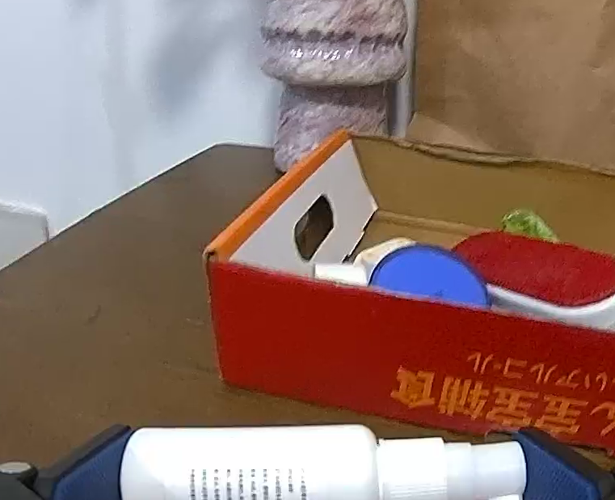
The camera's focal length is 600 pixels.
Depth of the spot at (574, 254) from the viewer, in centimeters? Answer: Its depth is about 30.5cm.
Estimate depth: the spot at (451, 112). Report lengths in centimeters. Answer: Close to 52.6cm.
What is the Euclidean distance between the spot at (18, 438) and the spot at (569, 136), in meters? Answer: Roughly 0.454m in a straight line.
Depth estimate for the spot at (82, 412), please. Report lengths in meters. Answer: I'd say 0.270m.
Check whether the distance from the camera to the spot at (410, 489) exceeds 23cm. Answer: no
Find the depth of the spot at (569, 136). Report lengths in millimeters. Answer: About 467mm.
